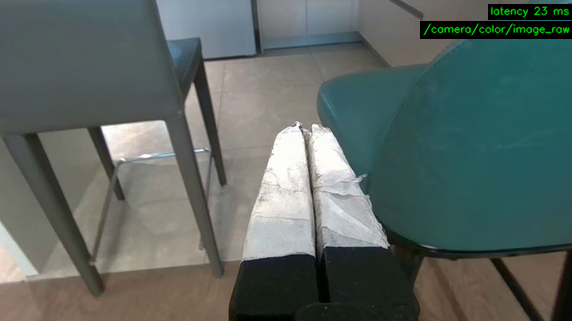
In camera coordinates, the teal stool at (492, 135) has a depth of 11 in.
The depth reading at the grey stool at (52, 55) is 23 in.
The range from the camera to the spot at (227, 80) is 82 in.
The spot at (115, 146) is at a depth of 62 in.
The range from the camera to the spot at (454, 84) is 10 in.
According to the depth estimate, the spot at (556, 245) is 15 in from the camera.
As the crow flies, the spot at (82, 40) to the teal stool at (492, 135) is 25 in.
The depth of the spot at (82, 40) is 23 in.
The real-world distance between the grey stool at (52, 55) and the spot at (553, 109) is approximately 28 in.
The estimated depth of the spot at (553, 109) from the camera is 10 in.
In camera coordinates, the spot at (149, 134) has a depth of 65 in.
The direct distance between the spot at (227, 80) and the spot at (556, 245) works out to 75 in.
